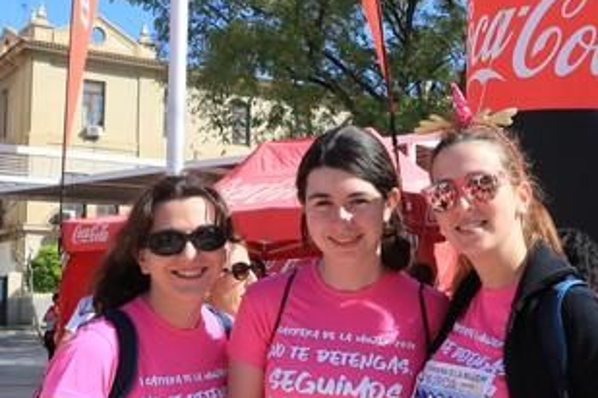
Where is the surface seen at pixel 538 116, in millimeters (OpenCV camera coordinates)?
(1445, -500, 5737)

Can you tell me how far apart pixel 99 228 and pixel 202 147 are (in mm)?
35094

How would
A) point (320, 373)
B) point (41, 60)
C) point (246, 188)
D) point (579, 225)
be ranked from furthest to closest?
point (41, 60) → point (246, 188) → point (579, 225) → point (320, 373)

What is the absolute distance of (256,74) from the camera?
17698 mm

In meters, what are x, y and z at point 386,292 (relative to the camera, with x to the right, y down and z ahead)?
(0.18, 0.19, 1.98)

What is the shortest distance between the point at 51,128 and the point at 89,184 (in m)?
26.5

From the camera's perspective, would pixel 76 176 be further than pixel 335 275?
Yes

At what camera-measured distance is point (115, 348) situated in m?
1.97

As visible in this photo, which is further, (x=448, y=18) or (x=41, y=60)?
(x=41, y=60)

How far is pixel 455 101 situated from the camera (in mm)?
2573

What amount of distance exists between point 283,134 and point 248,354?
1732 cm

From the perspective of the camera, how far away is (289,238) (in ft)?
21.0

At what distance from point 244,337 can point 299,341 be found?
0.13 metres

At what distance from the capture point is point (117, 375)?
1.95 m

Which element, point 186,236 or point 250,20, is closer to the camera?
point 186,236

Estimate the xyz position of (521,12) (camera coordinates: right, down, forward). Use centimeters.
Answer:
(136, -115, 585)

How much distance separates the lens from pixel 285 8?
1712cm

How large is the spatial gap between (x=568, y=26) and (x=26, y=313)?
33.2 metres

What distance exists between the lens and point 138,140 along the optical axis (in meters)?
42.7

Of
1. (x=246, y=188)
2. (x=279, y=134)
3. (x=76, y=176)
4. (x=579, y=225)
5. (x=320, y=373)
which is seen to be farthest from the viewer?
(x=279, y=134)

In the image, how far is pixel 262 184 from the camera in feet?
23.0

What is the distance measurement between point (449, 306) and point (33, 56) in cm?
4140

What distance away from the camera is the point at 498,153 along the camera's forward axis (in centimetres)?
186
